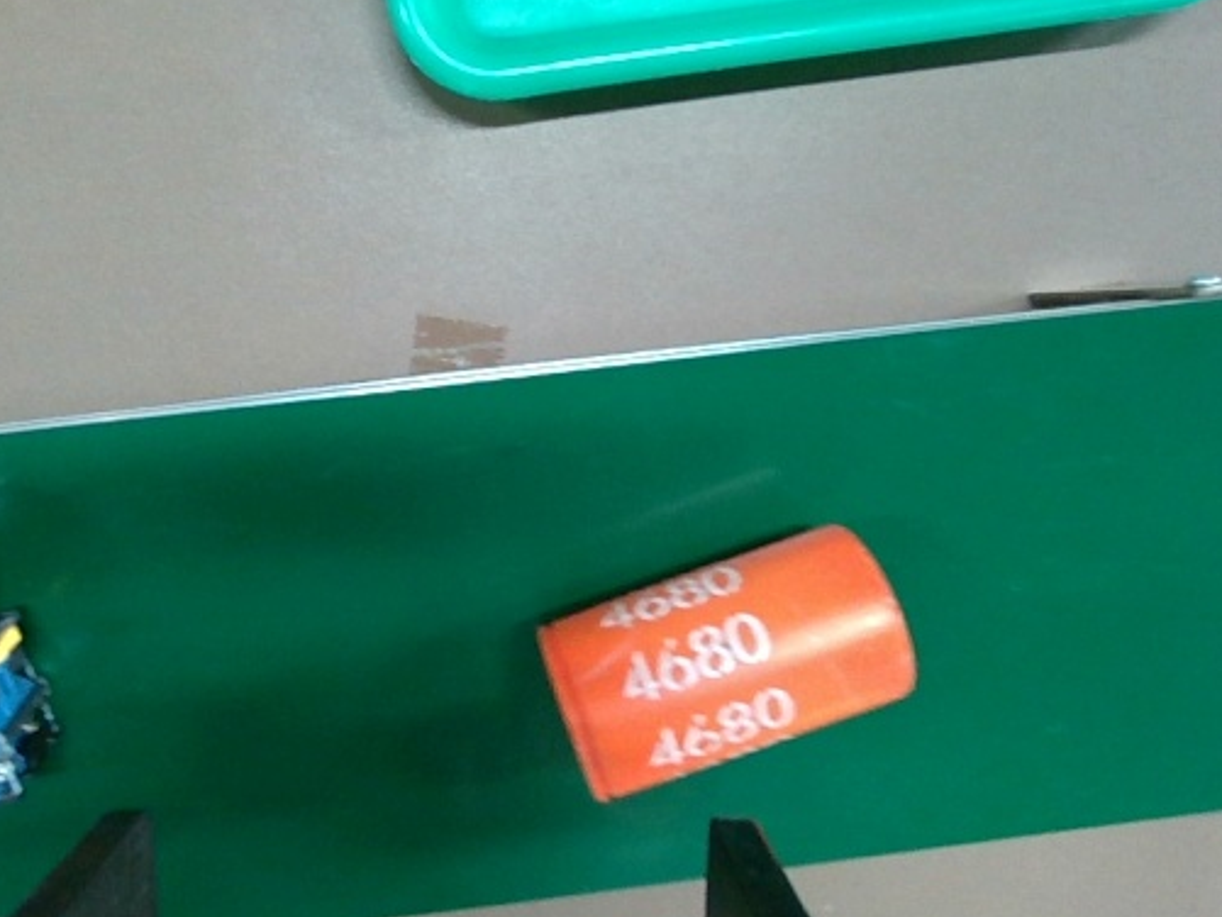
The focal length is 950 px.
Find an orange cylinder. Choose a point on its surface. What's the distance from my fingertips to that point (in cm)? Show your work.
Where the fingertips would meet: pixel (439, 842), depth ≈ 16.4 cm
Orange cylinder: pixel (730, 664), depth ≈ 21.2 cm
Forward = object depth − fingertip depth = 21.2 − 16.4 = 4.8 cm
Right of the fingertips ≈ 6.2 cm
Down from the fingertips ≈ -2.3 cm
Distance = √(forward² + right² + down²) = √(4.8² + 6.2² + (-2.3)²) = 8.2 cm
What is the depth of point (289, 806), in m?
0.26
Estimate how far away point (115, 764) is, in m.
0.25
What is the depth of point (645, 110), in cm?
29.2
